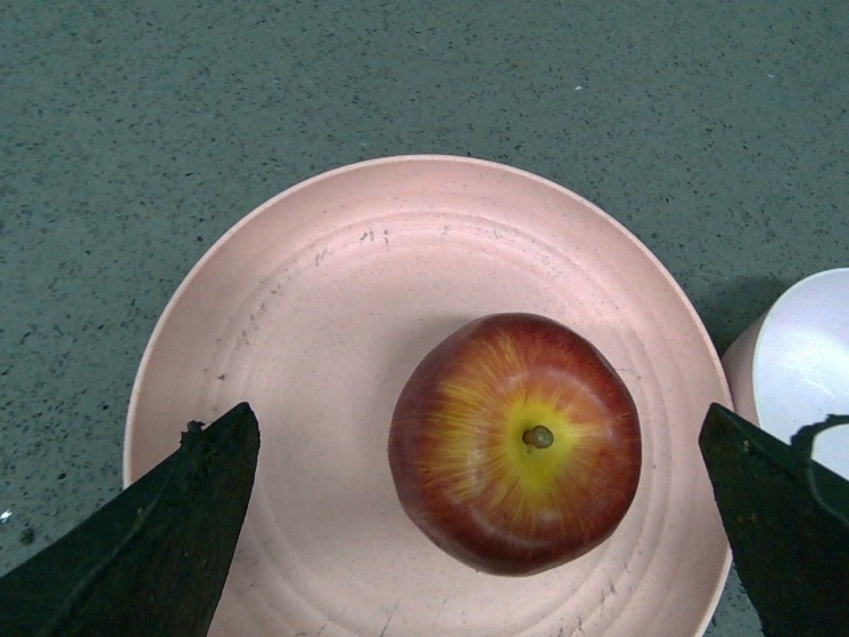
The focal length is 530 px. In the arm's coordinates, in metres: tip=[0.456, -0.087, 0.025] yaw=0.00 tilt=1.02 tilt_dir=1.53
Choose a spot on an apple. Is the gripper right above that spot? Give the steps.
Apple: at (518, 445)
Where the gripper would land: (443, 475)
Error right in the picture ≈ 0.020 m
Error up in the picture ≈ 0.009 m
Picture right, in the arm's axes = (cos(yaw), sin(yaw)) = (cos(0.00), sin(0.00)) = (1.000, 0.000)
Picture up, in the arm's axes = (-sin(yaw), cos(yaw)) = (0.000, 1.000)
Move = error right × picture right + error up × picture up = 0.020 × (1.000, 0.000) + 0.009 × (0.000, 1.000) = (0.020, 0.009) m
Target = tip + move = (0.456, -0.087) + (0.020, 0.009) = (0.476, -0.078) m
Length of the move = √(0.020² + 0.009²) = 0.022 m
Lined up (within 0.02 m)? 0.022 ≥ 0.02, so no
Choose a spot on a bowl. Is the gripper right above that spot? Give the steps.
Bowl: at (785, 365)
Where the gripper would land: (443, 475)
Error right in the picture ≈ 0.170 m
Error up in the picture ≈ 0.071 m
Picture right, in the arm's axes = (cos(yaw), sin(yaw)) = (cos(0.00), sin(0.00)) = (1.000, 0.000)
Picture up, in the arm's axes = (-sin(yaw), cos(yaw)) = (0.000, 1.000)
Move = error right × picture right + error up × picture up = 0.170 × (1.000, 0.000) + 0.071 × (0.000, 1.000) = (0.170, 0.071) m
Target = tip + move = (0.456, -0.087) + (0.170, 0.071) = (0.626, -0.016) m
Length of the move = √(0.170² + 0.071²) = 0.184 m
Lined up (within 0.02 m)? 0.184 ≥ 0.02, so no
